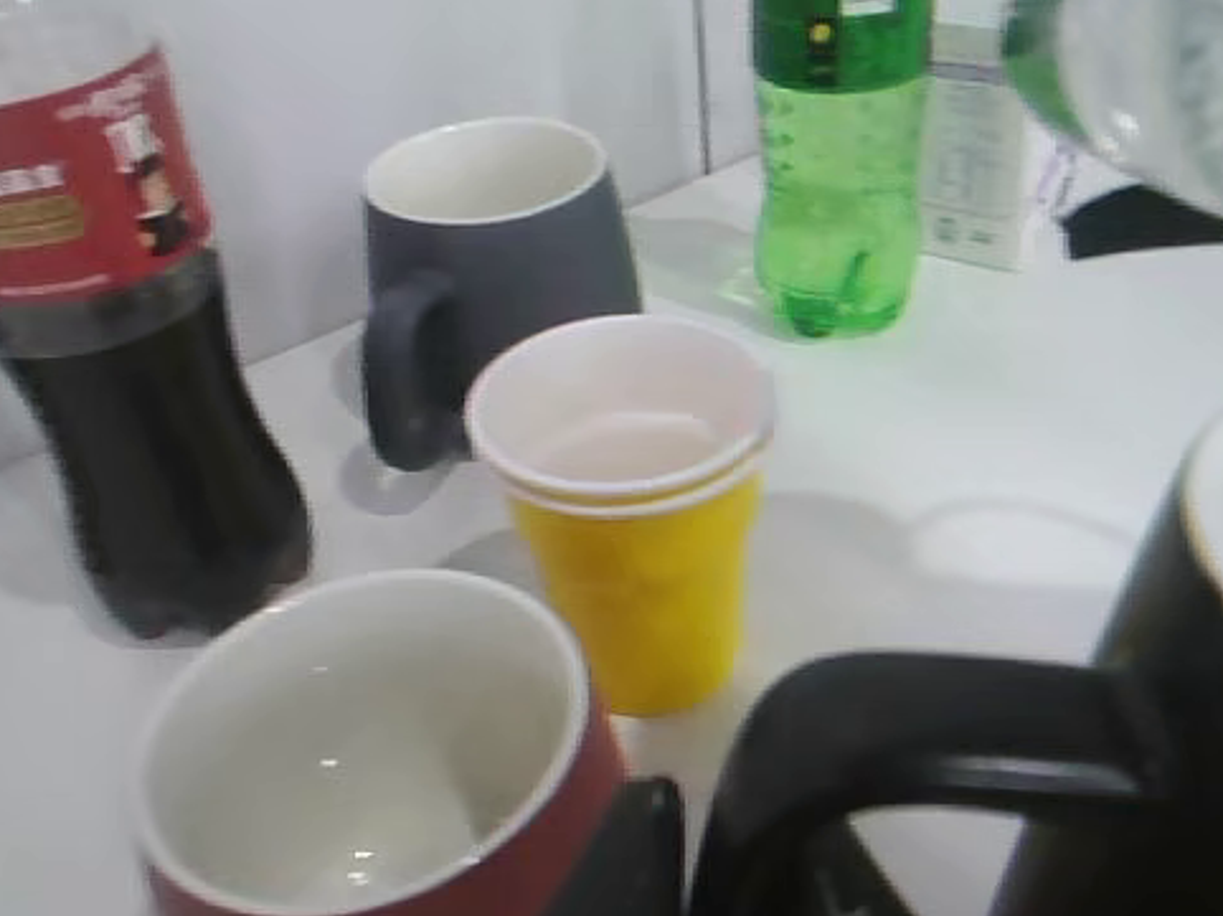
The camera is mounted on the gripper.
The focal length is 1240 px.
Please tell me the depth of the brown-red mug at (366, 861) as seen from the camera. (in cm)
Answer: 26.9 cm
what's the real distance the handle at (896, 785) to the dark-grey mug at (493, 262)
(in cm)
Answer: 30.2 cm
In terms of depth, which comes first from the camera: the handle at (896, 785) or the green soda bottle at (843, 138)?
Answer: The handle
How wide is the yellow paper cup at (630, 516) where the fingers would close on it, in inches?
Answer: 2.4 in
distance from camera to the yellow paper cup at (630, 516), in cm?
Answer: 26.9 cm
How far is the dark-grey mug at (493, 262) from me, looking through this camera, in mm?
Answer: 364 mm
